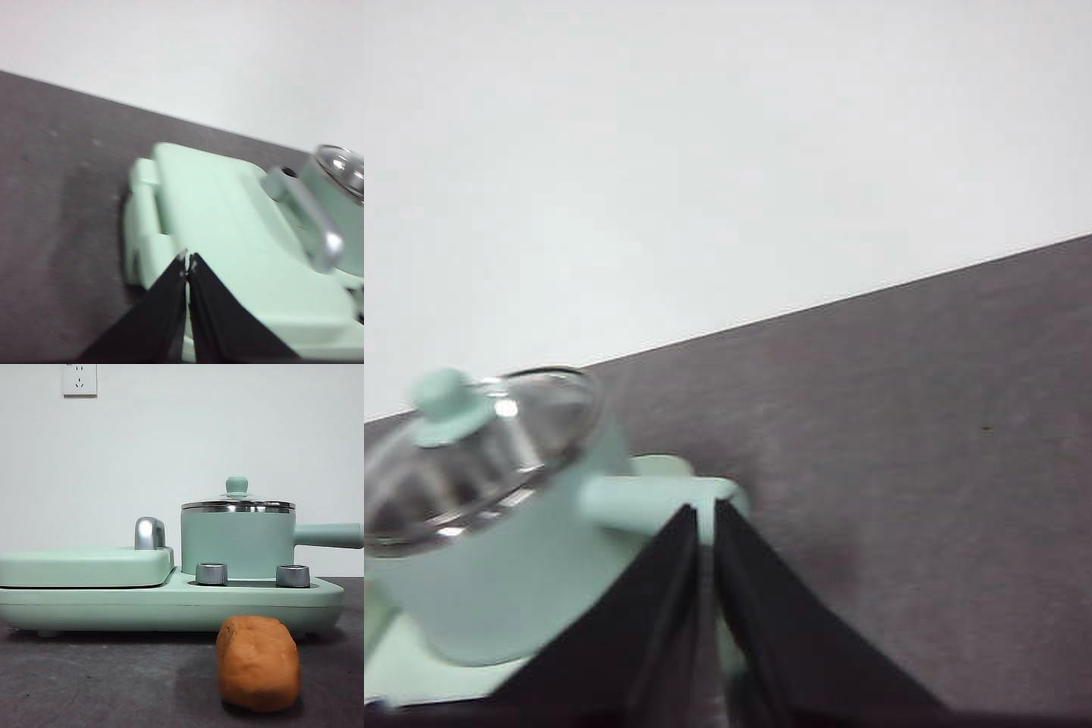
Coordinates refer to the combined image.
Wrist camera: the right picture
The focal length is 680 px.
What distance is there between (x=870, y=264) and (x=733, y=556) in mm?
678

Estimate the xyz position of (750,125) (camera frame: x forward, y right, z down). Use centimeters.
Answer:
(69.5, 2.2, -24.2)

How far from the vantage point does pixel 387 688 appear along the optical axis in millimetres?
363

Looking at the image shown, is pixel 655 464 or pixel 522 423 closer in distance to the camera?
pixel 522 423

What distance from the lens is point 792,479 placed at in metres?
0.505

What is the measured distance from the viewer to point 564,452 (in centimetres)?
34.4

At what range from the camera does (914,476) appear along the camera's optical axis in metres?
0.466

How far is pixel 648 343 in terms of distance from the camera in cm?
81.4

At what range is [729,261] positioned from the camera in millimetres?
760

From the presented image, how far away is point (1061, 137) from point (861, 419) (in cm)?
36.1

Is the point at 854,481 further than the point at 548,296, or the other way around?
the point at 548,296

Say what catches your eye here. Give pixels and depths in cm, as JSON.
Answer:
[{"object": "steamer", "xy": [501, 563], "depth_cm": 32.8}]

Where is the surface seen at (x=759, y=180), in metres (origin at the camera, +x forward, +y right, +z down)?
(0.718, 0.032, -0.192)

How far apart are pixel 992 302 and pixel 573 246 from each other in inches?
17.46

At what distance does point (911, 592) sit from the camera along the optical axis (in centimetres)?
38.4

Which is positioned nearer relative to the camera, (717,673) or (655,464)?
(717,673)

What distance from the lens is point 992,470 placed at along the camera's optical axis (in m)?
0.449

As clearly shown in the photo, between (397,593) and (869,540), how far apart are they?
269 mm
